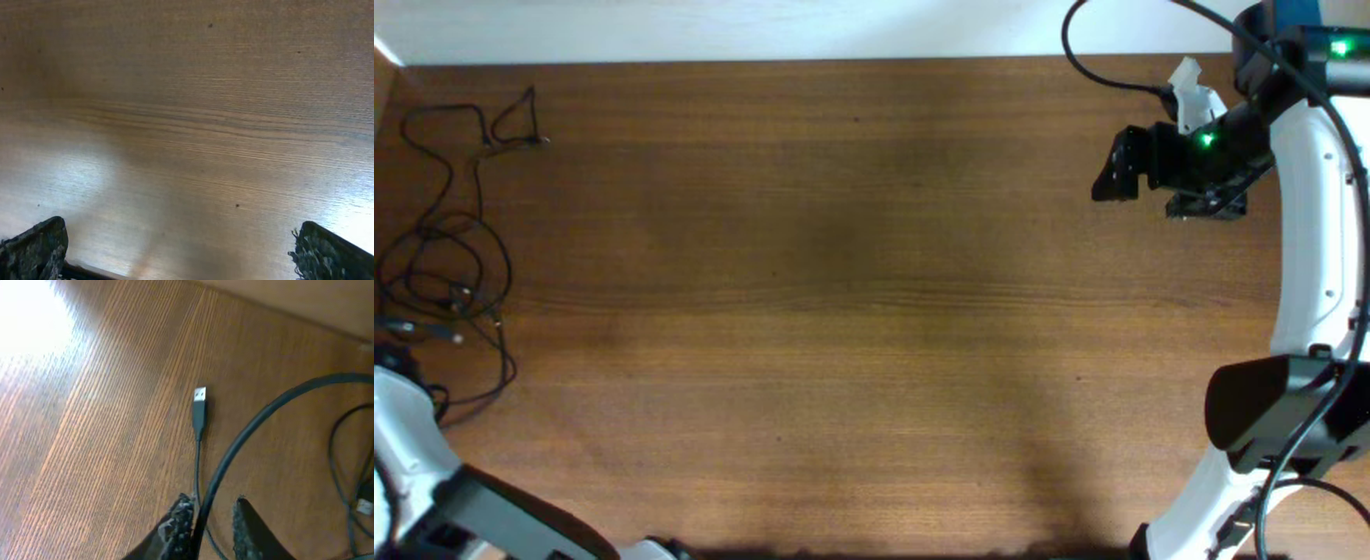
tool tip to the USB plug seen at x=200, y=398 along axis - 152 millimetres
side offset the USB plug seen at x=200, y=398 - 16 millimetres left
